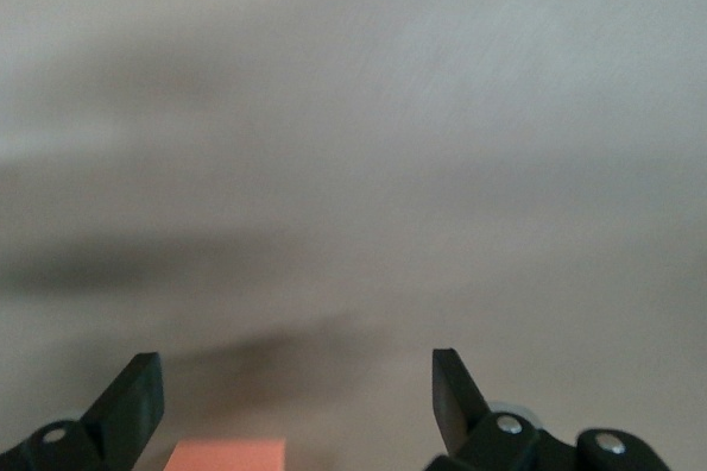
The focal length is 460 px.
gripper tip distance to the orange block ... 13.6 cm
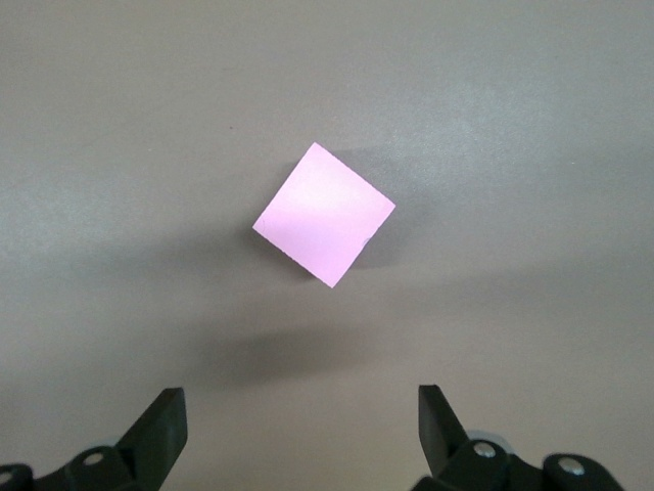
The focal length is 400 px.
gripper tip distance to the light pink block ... 10.4 cm
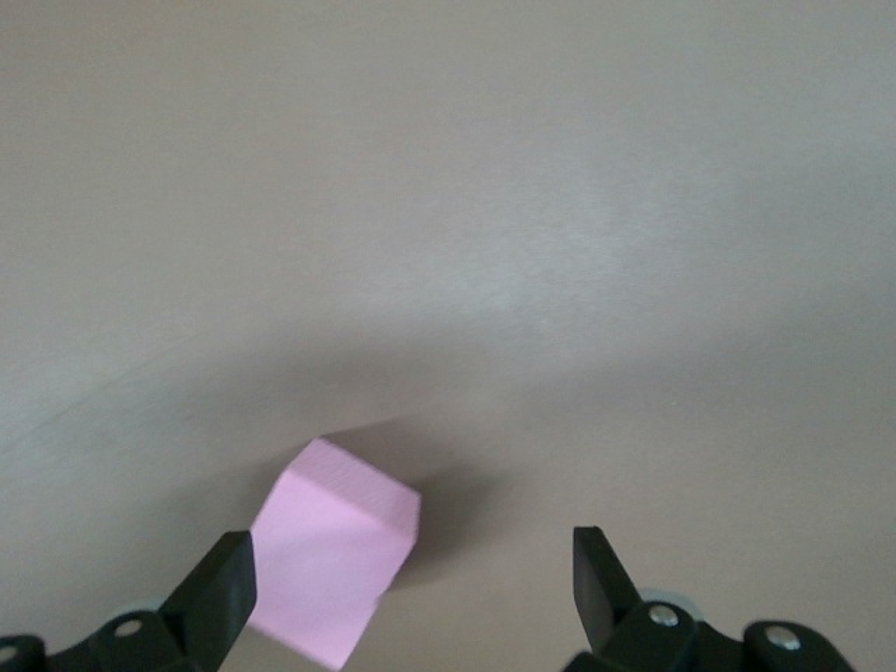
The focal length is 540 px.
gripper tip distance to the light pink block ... 6.7 cm
